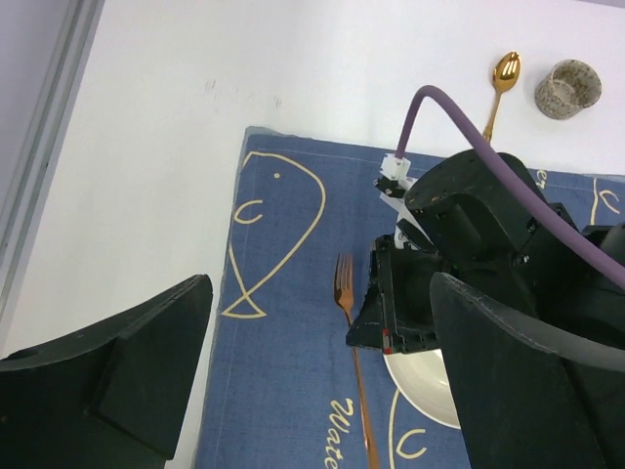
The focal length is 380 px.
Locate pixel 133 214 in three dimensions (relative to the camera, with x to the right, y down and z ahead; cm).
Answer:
(-22.1, -2.5, 45.4)

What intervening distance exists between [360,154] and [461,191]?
0.297m

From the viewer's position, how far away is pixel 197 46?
1.682 ft

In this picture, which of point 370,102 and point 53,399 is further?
point 370,102

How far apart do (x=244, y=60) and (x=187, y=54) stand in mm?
76

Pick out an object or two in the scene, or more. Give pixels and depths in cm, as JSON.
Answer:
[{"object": "fork", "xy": [344, 283], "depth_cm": 45.1}, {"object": "plate", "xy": [430, 392], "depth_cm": 42.0}]

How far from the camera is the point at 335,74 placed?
1.699ft

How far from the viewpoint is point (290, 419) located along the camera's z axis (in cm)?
41.3

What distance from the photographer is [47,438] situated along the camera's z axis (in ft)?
0.211

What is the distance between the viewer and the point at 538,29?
22.20 inches

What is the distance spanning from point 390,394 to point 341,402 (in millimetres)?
56

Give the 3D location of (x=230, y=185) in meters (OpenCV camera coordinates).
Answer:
(-0.107, -0.062, 0.472)

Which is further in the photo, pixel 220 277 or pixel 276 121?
pixel 276 121

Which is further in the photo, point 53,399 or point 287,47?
point 287,47

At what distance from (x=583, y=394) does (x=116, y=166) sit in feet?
1.674

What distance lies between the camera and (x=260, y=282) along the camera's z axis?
0.444 metres

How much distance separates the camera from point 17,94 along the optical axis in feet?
1.592

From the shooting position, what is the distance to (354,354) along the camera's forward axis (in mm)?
434
